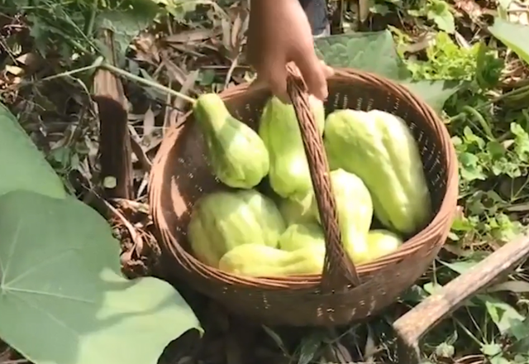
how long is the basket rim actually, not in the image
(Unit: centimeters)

Roughly 35 cm.

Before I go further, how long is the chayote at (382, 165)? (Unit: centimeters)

I'd put the chayote at (382, 165) at 17 cm.

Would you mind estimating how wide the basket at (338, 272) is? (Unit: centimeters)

I'd say 35 cm.

